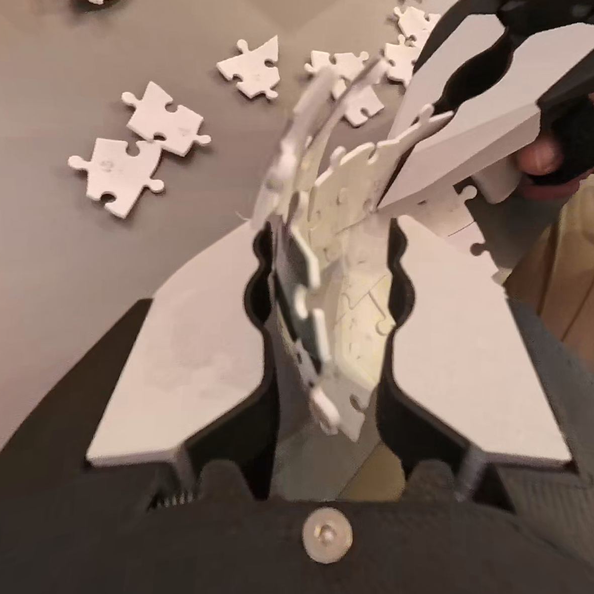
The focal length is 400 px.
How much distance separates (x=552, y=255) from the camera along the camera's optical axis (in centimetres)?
31.2

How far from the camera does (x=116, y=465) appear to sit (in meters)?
0.07

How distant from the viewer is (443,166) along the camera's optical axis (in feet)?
0.46

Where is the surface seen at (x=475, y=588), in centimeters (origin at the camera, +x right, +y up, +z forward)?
(2.0, -3.2, 4.7)

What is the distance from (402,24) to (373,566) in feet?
0.97

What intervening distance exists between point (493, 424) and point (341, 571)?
0.03 meters

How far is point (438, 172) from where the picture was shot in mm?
140

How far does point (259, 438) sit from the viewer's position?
7.8cm

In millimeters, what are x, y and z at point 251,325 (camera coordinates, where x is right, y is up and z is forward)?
(-9, -5, 87)

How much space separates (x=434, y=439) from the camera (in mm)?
67

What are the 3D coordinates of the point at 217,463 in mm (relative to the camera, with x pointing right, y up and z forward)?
(-11, -24, 64)

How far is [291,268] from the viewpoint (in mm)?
90

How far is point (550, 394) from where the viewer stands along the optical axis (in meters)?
0.07

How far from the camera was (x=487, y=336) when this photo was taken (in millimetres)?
80
